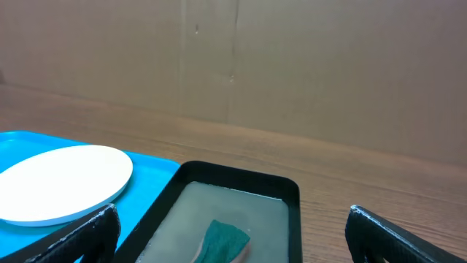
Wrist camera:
The gripper is lined up with the sponge at (222,241) once it moves 1 cm to the left and 18 cm down.
To be level with the sponge at (222,241), the gripper must still advance 14 cm.
